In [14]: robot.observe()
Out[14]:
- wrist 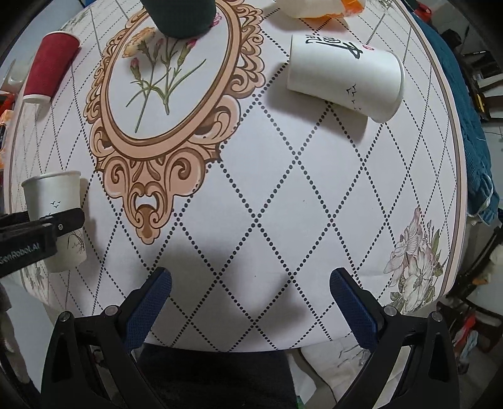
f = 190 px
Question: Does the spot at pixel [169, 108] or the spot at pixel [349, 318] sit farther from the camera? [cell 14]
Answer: The spot at pixel [169, 108].

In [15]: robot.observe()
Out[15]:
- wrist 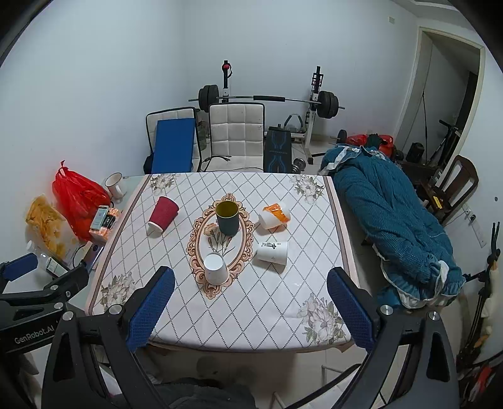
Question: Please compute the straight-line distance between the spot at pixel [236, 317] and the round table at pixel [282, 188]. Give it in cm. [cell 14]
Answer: 13.6 centimetres.

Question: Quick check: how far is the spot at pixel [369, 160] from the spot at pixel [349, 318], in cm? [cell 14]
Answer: 15.1 centimetres.

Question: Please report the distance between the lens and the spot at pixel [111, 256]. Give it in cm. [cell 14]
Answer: 17.2 centimetres.

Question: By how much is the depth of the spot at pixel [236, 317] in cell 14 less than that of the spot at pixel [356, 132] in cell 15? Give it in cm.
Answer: 223.4 centimetres.

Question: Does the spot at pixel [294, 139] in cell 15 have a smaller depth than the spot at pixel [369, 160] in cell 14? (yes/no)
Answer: No.

